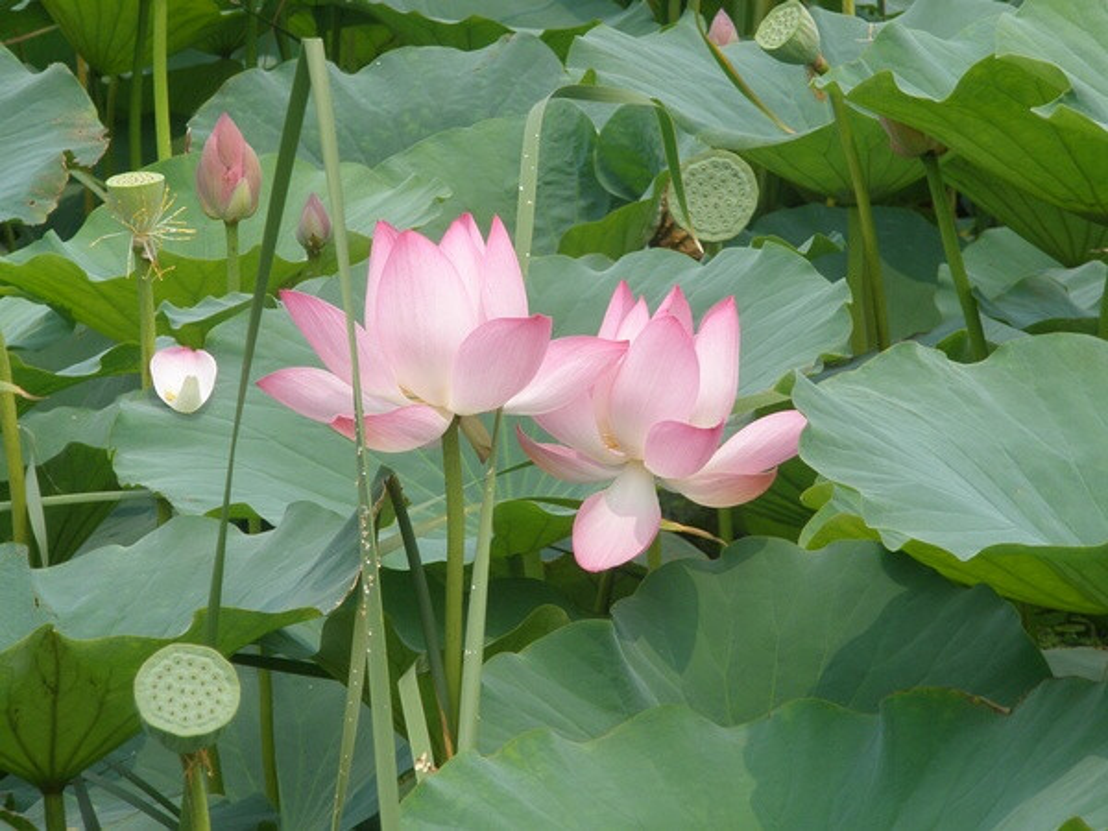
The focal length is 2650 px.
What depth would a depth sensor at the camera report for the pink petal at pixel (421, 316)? 1.71 m
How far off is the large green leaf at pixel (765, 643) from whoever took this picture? 2.01 m
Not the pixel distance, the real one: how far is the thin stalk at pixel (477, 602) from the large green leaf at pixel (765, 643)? 0.41 m
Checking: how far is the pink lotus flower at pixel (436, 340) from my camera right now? 1.71 m
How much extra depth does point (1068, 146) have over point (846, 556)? 0.38 m
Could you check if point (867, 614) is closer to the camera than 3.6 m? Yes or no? yes
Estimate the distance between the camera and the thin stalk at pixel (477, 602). 1.66 m
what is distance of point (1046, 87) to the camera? 2.41 m
